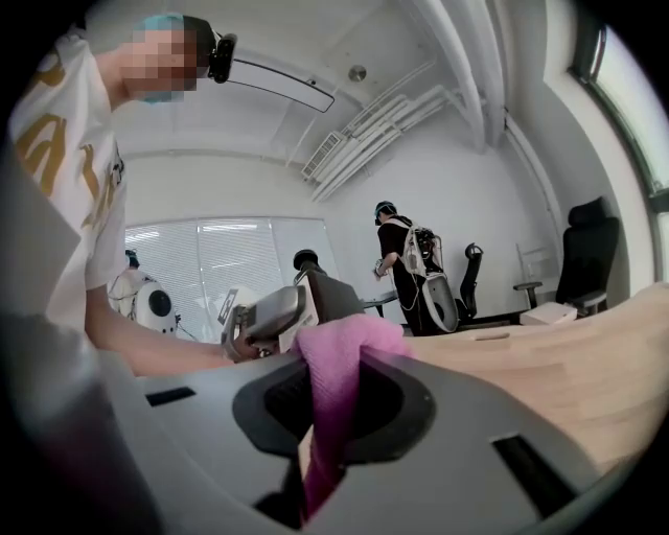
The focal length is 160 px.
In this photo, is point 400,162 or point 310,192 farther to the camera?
point 310,192

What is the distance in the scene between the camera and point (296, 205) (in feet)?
8.833

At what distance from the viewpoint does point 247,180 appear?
7.195 ft

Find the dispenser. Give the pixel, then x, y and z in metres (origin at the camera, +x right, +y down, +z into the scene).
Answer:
[322, 293], at (-0.014, 0.021, 0.133)

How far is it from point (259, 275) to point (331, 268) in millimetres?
1257

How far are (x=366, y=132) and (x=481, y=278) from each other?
2355 mm

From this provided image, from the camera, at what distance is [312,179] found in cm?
292.2

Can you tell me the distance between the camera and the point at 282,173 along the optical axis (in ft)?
8.565

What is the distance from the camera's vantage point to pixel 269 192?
7.894ft

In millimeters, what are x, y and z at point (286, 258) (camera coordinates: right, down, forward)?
(-810, -146, 2402)

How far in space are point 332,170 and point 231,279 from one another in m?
2.203

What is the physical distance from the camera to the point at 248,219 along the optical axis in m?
2.140

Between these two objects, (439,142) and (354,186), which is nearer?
(439,142)

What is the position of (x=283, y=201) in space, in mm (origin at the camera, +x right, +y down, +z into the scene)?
(-956, -1166, 2552)

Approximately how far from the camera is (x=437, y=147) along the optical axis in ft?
5.102

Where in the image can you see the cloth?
[332, 387]

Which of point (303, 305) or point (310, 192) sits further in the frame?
point (310, 192)

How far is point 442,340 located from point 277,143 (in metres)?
3.093

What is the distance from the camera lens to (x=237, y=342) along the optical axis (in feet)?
0.504
